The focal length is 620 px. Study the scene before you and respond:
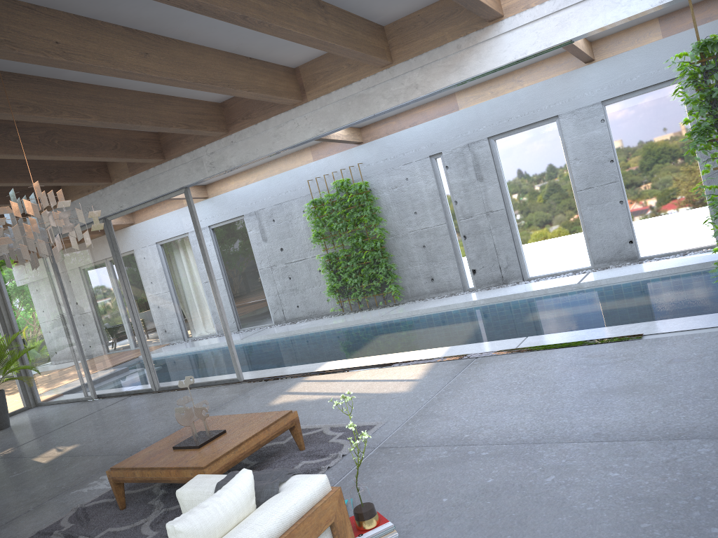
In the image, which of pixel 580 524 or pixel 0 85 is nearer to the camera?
pixel 580 524

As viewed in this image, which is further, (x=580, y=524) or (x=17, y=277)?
(x=17, y=277)

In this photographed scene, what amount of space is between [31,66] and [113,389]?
20.0ft

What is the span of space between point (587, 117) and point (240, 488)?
8377mm

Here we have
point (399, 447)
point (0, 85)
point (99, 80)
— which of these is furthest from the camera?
point (99, 80)

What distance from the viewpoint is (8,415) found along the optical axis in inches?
387

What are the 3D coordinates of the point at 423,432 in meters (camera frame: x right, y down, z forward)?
(0.50, 1.25, 4.75)

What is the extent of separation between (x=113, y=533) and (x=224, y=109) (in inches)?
193

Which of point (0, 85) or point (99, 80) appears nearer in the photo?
point (0, 85)

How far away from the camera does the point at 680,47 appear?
863 cm

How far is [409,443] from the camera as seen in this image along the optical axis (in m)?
4.60

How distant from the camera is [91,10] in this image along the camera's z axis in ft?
15.2

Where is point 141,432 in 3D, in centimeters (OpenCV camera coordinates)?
(-250, 188, 715)

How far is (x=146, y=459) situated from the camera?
475cm

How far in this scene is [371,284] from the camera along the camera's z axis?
38.6 feet

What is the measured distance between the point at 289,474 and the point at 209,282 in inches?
221

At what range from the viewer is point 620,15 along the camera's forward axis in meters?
5.16

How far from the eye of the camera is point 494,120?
10.2 meters

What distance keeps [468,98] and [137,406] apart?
7.09m

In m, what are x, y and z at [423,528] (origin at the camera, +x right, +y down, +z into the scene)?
(0.35, 1.39, 3.33)

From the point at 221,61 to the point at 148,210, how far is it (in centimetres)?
352

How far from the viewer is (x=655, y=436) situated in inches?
145

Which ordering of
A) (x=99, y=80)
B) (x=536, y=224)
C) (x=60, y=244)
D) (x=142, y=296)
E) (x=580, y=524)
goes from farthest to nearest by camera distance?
1. (x=536, y=224)
2. (x=142, y=296)
3. (x=99, y=80)
4. (x=60, y=244)
5. (x=580, y=524)
